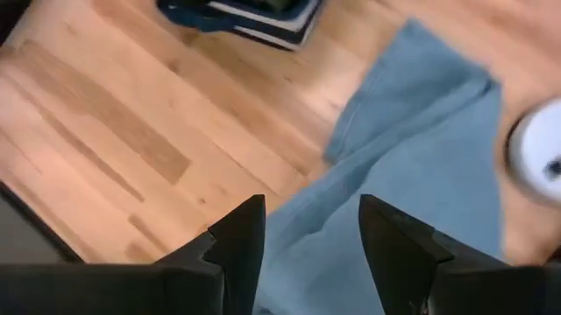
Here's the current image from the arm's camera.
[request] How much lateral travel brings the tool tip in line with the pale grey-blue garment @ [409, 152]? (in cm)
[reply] 14.1 right
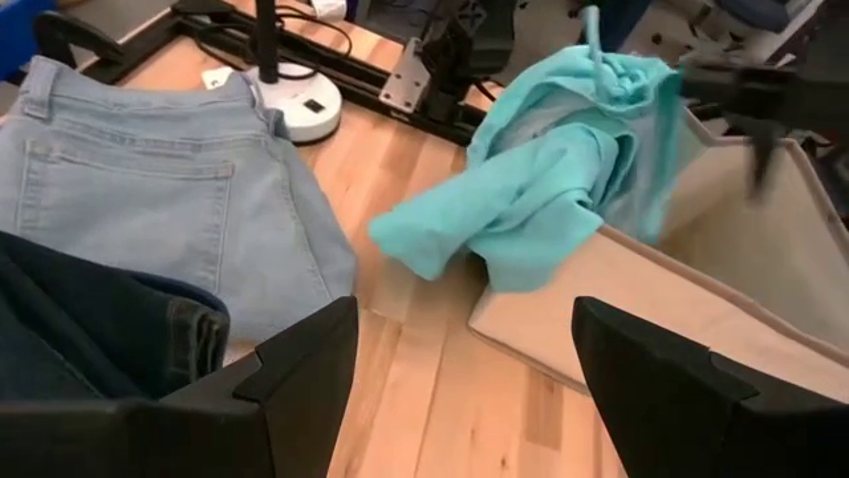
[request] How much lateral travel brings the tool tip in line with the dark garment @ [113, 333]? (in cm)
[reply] 17.1 left
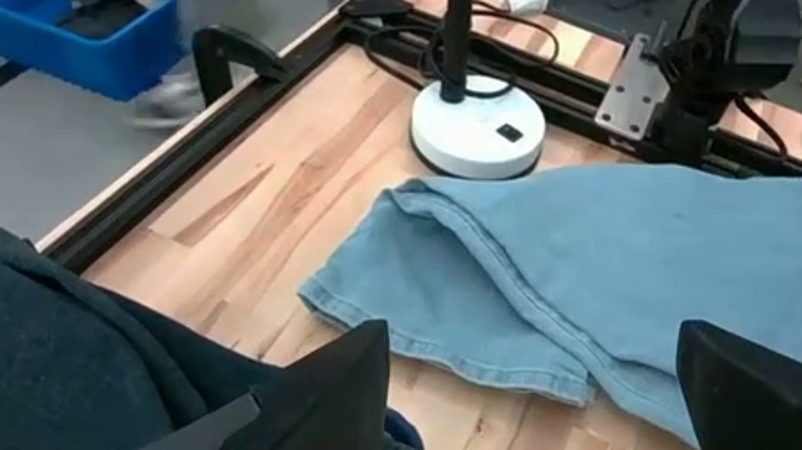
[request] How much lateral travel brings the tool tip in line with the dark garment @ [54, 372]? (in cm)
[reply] 15.7 left
